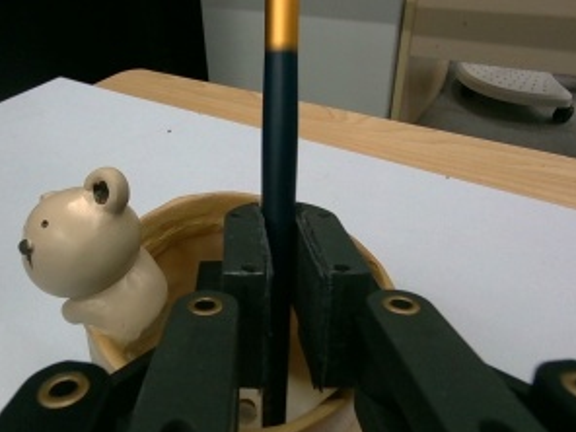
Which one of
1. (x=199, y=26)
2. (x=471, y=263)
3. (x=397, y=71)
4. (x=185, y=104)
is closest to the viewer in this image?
(x=471, y=263)

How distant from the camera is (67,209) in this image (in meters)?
0.084

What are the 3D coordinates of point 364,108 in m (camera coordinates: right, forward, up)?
(0.244, 1.403, 0.350)

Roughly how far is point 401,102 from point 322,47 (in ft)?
0.991

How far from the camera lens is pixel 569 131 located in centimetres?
150.6

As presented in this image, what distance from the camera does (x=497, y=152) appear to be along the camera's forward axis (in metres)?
0.327

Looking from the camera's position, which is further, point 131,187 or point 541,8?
point 541,8

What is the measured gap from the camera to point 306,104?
1.322 feet

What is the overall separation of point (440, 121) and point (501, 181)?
140.3cm

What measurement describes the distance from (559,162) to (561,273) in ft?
0.463

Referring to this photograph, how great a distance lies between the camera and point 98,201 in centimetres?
8.5

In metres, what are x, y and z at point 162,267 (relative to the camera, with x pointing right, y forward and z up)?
(-0.037, 0.123, -0.015)

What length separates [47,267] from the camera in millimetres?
82

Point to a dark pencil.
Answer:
(279, 127)

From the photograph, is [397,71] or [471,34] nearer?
[471,34]

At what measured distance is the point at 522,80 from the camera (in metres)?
1.596

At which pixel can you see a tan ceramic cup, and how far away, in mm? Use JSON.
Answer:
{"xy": [164, 236], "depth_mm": 125}

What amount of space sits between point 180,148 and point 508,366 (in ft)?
0.778

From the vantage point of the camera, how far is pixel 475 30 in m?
1.164
